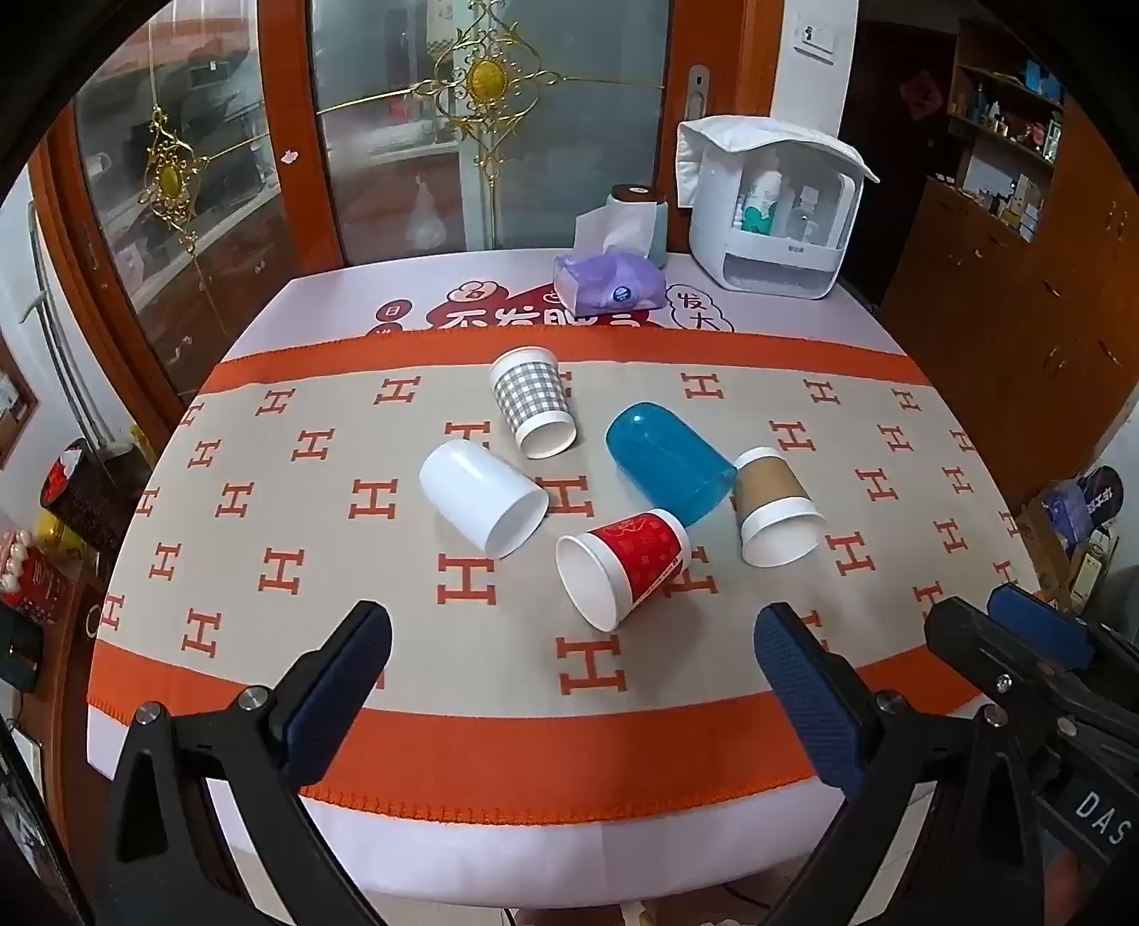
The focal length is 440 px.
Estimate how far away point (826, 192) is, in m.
0.493
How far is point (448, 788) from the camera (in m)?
0.231
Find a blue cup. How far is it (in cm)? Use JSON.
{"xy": [678, 471], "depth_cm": 33.1}
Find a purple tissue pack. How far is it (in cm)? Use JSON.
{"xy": [614, 281], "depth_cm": 53.6}
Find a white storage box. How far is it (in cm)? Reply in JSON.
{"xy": [721, 152], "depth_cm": 47.7}
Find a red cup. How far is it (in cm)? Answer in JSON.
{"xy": [611, 567], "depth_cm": 26.8}
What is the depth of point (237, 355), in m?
0.522
